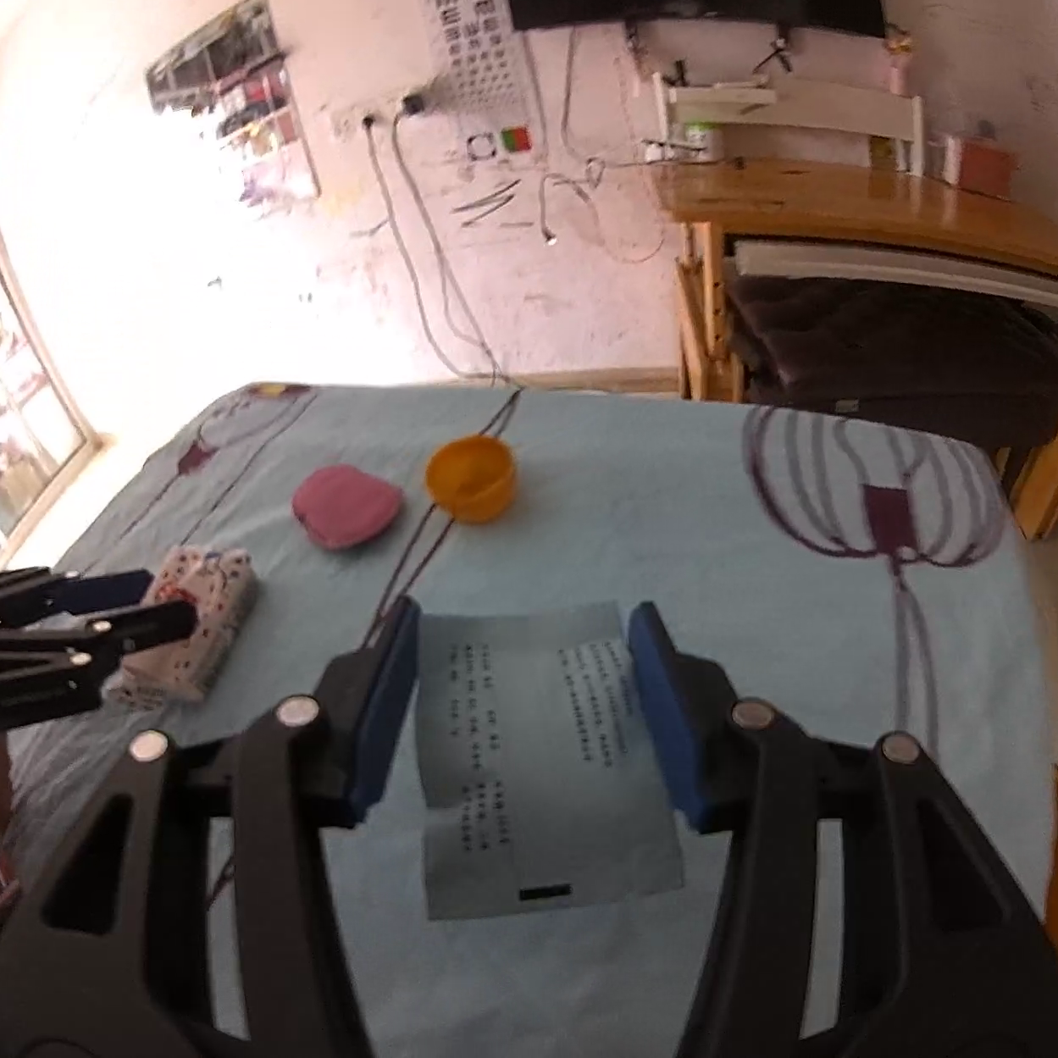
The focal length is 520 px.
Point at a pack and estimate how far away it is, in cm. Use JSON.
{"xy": [214, 609], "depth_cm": 19.8}
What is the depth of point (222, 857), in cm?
12.9
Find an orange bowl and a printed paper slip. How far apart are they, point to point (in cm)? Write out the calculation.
Orange bowl: pixel (471, 479), depth ≈ 24.3 cm
Printed paper slip: pixel (540, 770), depth ≈ 9.1 cm
Difference across the image ≈ 6.6 cm
Depth difference = 24.3 - 9.1 = 15.2 cm
Distance = sqrt(difference across the image^2 + depth difference^2) = sqrt(6.6^2 + 15.2^2) = 16.6 cm
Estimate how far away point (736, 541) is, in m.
0.199
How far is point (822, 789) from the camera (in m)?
0.061
